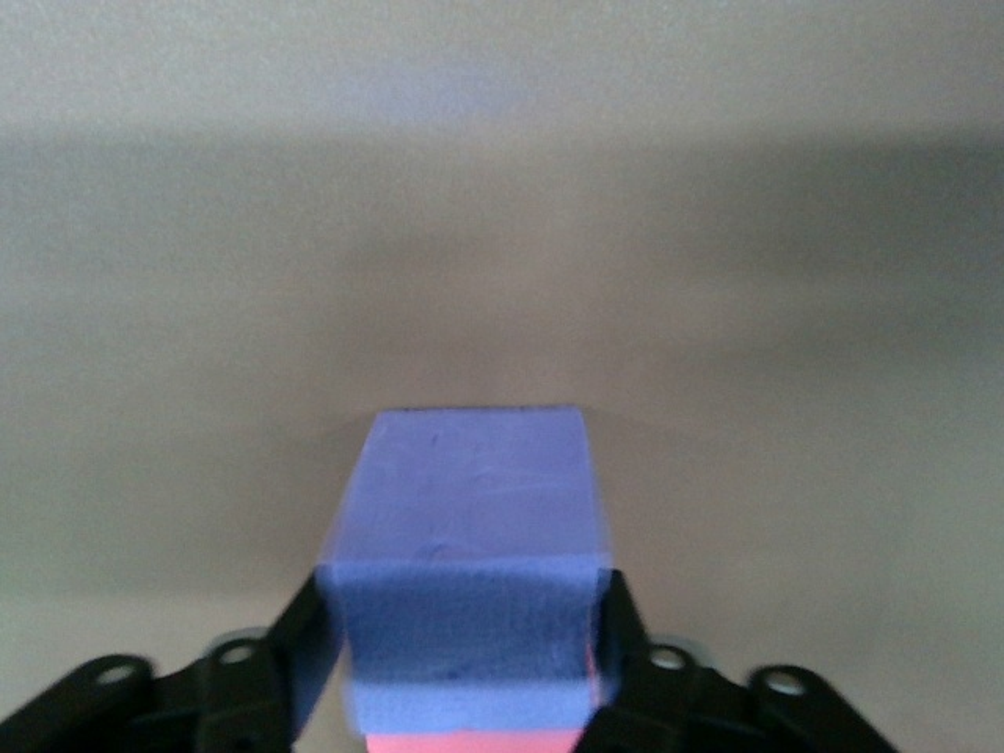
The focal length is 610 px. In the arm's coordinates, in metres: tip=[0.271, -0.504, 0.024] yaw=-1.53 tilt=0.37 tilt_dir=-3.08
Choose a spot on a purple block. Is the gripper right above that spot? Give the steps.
Purple block: pixel (469, 518)
Spot straight below the gripper: (468, 613)
Error right in the picture ≈ 0.004 m
Error up in the picture ≈ 0.042 m
Picture right, in the arm's axes = (cos(yaw), sin(yaw)) = (cos(-1.53), sin(-1.53)) = (0.041, -0.999)
Picture up, in the arm's axes = (-sin(yaw), cos(yaw)) = (0.999, 0.041)
Move = error right × picture right + error up × picture up = 0.004 × (0.041, -0.999) + 0.042 × (0.999, 0.041) = (0.042, -0.002) m
New position = tip + move = (0.271, -0.504) + (0.042, -0.002) = (0.313, -0.506) m
Length of the move = √(0.042² + (-0.002)²) = 0.042 m
Lined up (within 0.02 m)? 0.042 ≥ 0.02, so no
